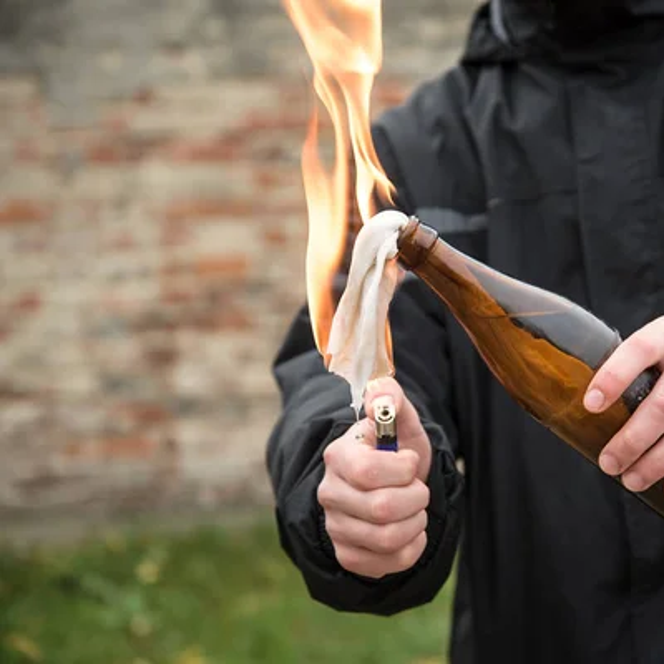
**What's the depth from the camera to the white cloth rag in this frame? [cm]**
Roughly 93.4 cm

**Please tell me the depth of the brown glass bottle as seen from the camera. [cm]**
Roughly 94.2 cm

